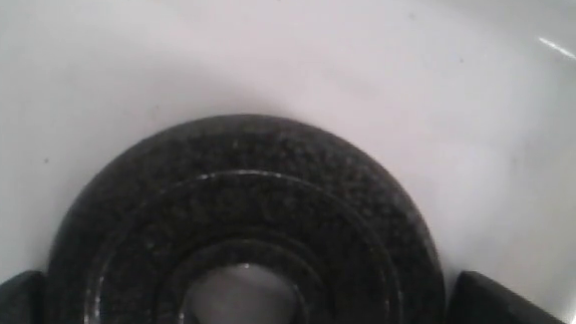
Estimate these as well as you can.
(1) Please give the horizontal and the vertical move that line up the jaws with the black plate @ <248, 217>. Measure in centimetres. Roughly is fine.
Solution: Needs 0 centimetres to the left and 3 centimetres up to point at the black plate @ <248, 217>.
